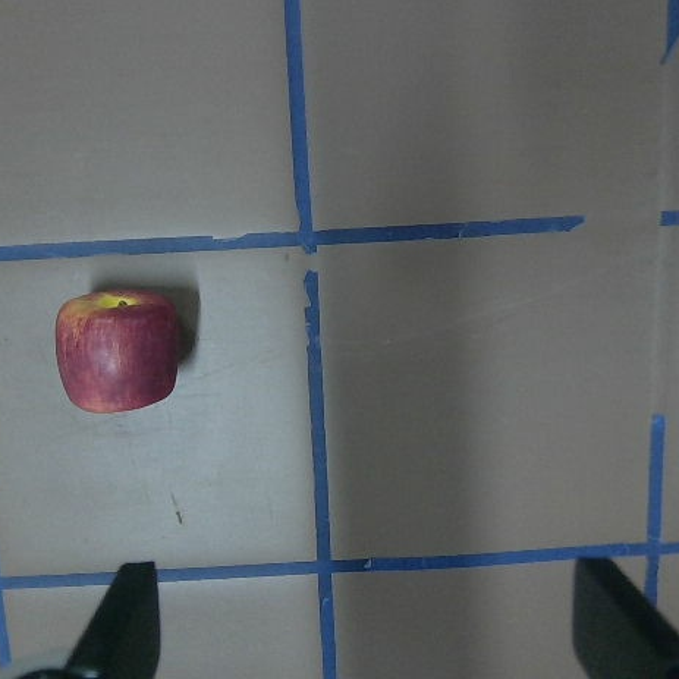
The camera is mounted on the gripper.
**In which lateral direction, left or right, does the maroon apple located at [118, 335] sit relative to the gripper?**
Left.

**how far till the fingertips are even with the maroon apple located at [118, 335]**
239 millimeters from the fingertips.

